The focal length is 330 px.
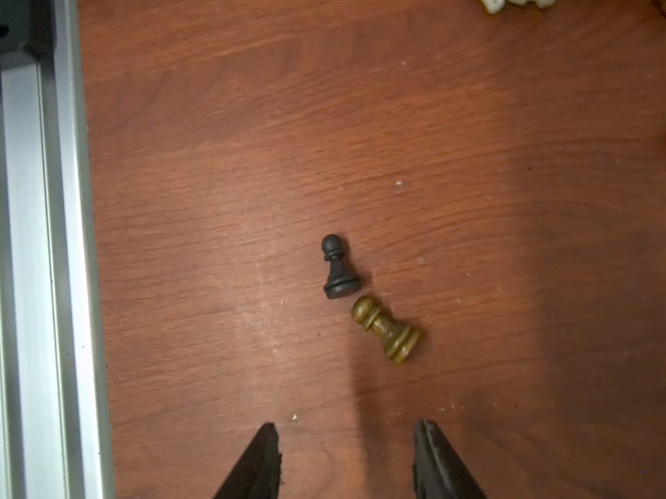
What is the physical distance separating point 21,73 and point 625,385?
0.989 feet

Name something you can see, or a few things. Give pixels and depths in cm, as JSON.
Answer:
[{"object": "brass pawn", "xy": [388, 329], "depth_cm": 13.0}, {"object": "aluminium rail", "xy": [19, 270], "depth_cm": 17.2}, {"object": "black pawn", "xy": [338, 267], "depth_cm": 13.2}]

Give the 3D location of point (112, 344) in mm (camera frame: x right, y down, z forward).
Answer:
(-101, 41, 159)

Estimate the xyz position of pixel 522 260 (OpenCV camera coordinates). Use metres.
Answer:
(0.076, 0.004, 0.129)

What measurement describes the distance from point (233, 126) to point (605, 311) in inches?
6.67

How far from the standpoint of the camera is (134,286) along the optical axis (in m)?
0.159

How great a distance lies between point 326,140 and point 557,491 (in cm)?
16.0

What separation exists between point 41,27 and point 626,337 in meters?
0.286

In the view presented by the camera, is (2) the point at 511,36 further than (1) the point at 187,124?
No

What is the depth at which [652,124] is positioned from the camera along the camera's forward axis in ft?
0.404

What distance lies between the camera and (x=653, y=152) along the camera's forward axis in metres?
0.123

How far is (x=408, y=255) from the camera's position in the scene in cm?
13.7

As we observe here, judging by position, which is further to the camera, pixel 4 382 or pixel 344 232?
pixel 4 382

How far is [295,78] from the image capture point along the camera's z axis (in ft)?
0.487

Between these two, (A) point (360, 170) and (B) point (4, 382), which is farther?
(B) point (4, 382)

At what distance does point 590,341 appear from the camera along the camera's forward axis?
0.123 m

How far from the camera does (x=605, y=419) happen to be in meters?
0.121

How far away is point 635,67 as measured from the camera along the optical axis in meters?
0.125
